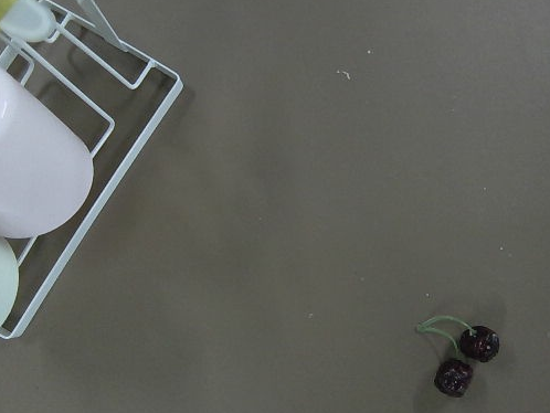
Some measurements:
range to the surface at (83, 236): 38.6 centimetres.
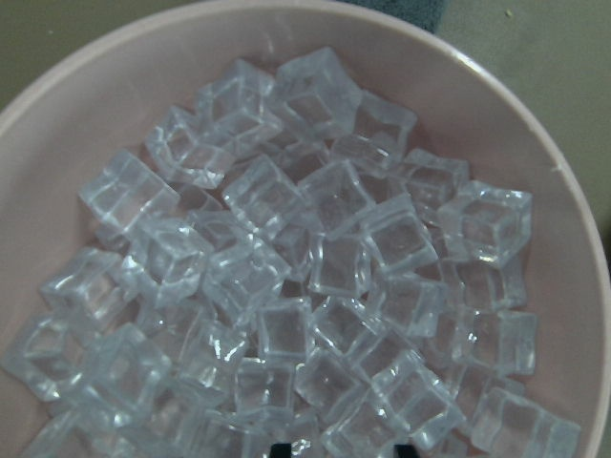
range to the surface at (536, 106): 24.7 centimetres.
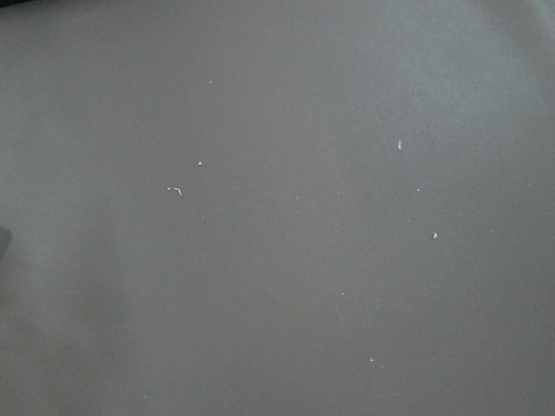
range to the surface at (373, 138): 36.5 centimetres.
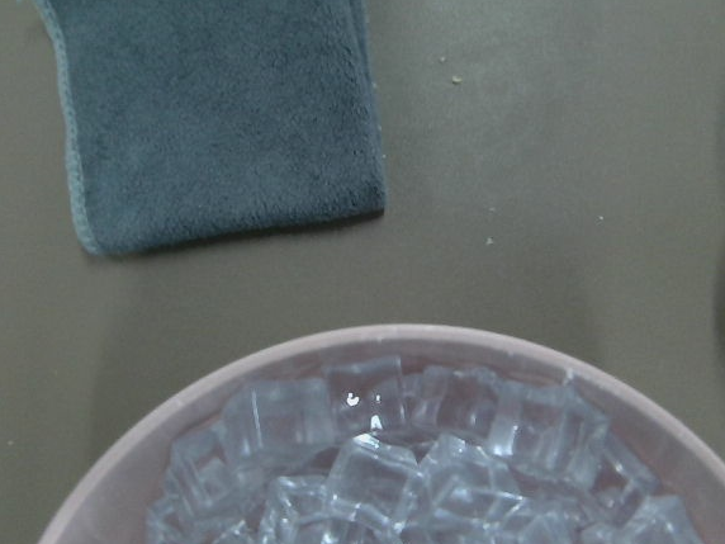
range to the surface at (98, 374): 24.0 centimetres.
